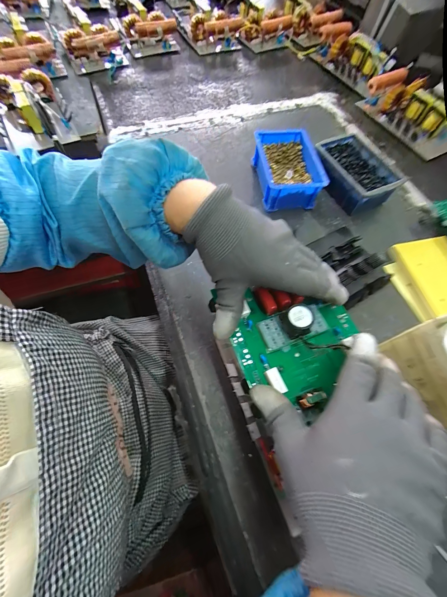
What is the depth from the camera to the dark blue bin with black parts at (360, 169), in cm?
48.2
